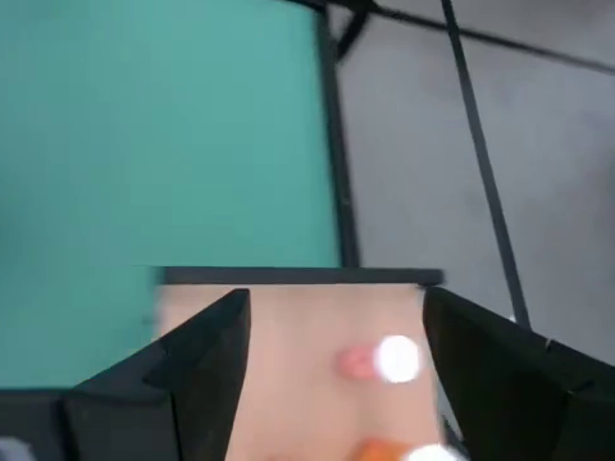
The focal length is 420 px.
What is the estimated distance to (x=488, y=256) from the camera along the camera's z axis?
1.71 metres

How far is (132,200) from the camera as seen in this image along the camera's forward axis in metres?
0.42

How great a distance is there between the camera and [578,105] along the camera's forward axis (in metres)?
2.28

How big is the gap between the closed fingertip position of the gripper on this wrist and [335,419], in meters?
0.20

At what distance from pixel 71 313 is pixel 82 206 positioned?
0.10m

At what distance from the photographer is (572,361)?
67 millimetres

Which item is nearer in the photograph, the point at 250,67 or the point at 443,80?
the point at 250,67

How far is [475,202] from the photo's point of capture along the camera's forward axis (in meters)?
1.78

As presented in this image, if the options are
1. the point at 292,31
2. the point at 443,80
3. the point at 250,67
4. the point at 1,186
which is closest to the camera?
the point at 1,186

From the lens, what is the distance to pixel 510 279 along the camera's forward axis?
5.596 ft

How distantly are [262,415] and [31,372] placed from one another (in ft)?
0.74

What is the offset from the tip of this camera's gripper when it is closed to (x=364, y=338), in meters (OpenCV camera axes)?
(0.033, 0.059, 0.189)

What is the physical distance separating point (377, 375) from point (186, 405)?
215 mm

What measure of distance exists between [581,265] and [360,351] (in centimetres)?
199.8

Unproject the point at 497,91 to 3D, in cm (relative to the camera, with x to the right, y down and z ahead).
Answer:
(94.6, -69.3, 207.9)

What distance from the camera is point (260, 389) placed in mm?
262

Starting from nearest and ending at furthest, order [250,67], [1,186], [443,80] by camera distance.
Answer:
[1,186], [250,67], [443,80]

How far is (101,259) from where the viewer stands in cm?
39.2

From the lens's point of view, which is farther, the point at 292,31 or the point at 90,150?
the point at 292,31

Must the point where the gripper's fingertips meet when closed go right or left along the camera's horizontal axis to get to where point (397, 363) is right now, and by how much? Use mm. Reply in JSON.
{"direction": "right", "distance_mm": 46}

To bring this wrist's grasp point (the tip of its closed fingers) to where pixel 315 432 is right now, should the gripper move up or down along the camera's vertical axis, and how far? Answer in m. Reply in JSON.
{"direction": "down", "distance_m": 0.111}

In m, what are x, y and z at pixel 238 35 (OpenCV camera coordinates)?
(-0.090, -0.254, 0.535)

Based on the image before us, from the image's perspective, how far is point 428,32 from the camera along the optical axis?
204.4 centimetres

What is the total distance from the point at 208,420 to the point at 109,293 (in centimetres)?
35.7

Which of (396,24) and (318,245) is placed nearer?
(318,245)

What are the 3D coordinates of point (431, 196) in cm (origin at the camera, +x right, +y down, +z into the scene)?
(50.3, -13.9, 170.5)

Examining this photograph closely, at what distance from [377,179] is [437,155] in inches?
13.65
